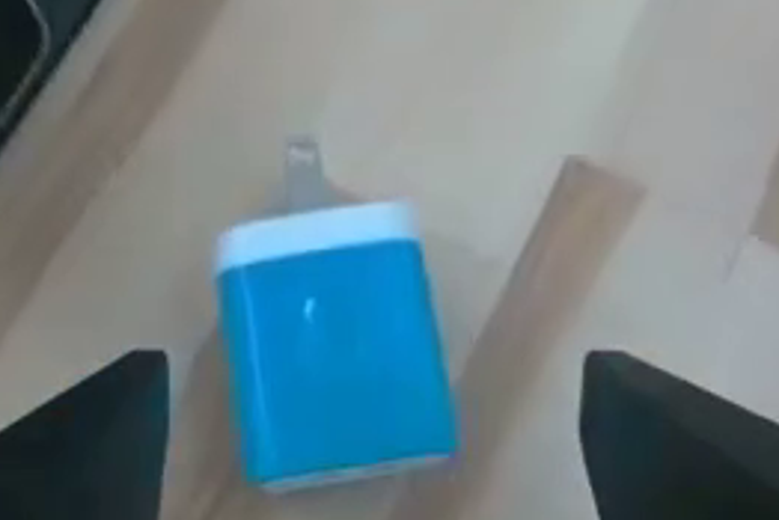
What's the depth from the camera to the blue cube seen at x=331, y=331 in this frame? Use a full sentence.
The blue cube seen at x=331, y=331 appears at a camera distance of 14.2 cm.

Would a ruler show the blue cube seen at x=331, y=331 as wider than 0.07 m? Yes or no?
No.

